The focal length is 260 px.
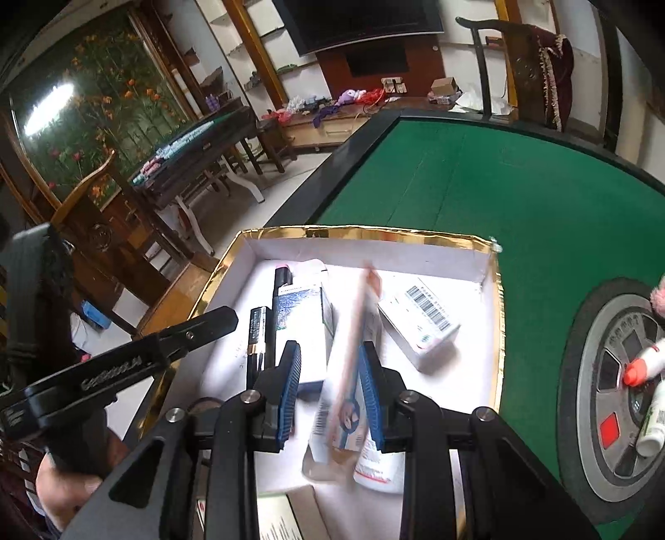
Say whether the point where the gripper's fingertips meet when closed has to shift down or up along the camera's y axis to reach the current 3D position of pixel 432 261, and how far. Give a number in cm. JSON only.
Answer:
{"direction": "up", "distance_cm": 5.3}

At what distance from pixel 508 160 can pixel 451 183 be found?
115 millimetres

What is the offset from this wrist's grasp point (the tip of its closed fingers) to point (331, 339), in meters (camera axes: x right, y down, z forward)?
(0.000, 0.001, 0.038)

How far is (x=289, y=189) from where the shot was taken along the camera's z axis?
73.10 inches

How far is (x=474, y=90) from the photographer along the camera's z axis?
1185 millimetres

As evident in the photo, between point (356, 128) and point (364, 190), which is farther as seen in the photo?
point (356, 128)

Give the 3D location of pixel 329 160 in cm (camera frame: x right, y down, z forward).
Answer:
(-0.1, -19.2, 37.4)

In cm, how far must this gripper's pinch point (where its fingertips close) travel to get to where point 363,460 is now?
6.5

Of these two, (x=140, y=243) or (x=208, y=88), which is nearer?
(x=140, y=243)

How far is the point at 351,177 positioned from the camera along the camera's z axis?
0.332 m

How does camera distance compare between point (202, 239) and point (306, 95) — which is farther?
point (306, 95)

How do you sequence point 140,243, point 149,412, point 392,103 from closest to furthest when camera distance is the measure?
point 149,412 < point 140,243 < point 392,103

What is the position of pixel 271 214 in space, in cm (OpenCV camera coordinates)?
(-40.6, -48.0, 172.2)

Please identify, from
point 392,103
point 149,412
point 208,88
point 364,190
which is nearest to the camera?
point 149,412

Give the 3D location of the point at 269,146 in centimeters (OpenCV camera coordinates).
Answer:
(-52.3, -117.6, 195.2)

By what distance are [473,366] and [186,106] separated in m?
3.377

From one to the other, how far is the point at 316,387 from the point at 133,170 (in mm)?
2981

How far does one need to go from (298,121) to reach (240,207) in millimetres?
922

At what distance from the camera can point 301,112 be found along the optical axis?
2.002 metres

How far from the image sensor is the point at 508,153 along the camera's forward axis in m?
0.275

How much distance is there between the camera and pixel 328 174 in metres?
0.344

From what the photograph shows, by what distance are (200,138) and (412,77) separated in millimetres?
1615

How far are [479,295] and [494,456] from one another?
15.3cm

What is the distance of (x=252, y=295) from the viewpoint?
0.794 ft

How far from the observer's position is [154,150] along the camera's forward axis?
80.38 inches

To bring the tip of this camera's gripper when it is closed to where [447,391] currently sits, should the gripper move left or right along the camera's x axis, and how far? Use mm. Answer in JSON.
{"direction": "right", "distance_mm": 77}

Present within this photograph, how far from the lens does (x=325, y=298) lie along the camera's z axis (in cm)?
18.3
